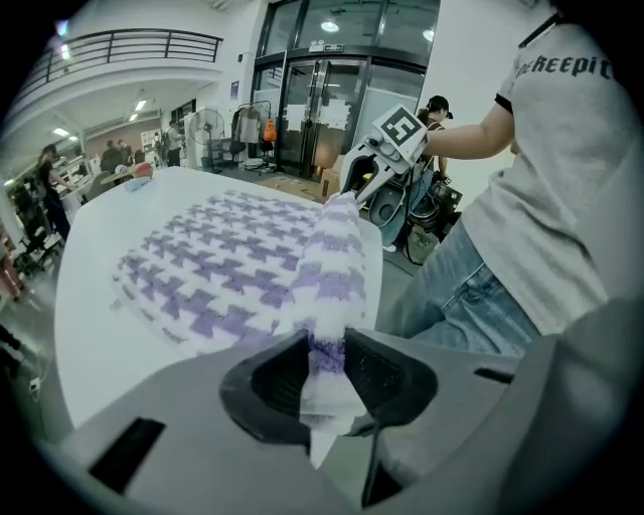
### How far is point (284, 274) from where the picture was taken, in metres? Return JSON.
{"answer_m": 0.201}

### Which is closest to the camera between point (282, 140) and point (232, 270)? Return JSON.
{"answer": "point (232, 270)"}

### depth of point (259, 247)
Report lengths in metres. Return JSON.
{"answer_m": 0.228}

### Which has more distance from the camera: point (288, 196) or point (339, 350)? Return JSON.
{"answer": "point (288, 196)"}

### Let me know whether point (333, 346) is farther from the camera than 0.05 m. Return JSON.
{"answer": true}

